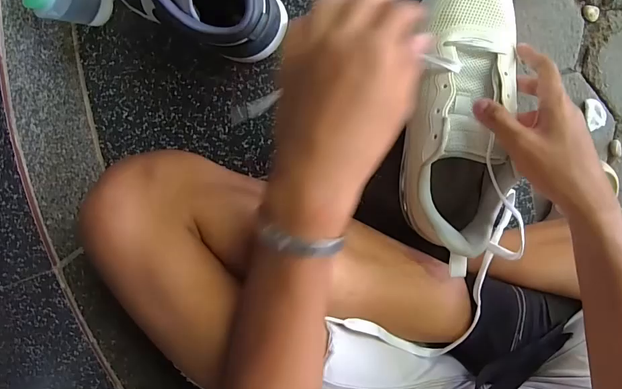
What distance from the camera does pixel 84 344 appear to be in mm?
359

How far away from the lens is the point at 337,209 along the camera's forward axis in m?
0.246

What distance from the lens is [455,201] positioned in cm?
39.9

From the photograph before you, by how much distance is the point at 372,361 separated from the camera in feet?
1.150

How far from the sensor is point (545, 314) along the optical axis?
375 millimetres

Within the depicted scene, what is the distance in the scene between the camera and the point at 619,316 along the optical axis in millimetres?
243

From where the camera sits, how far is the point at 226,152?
0.458 meters

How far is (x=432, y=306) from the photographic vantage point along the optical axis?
0.357 metres

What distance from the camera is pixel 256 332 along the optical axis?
0.871 feet

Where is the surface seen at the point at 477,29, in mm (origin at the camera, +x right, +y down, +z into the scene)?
(146, -155, 338)

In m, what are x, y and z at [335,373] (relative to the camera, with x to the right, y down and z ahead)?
(0.015, 0.150, 0.328)

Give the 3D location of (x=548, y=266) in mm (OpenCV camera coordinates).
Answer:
(250, 78, 384)
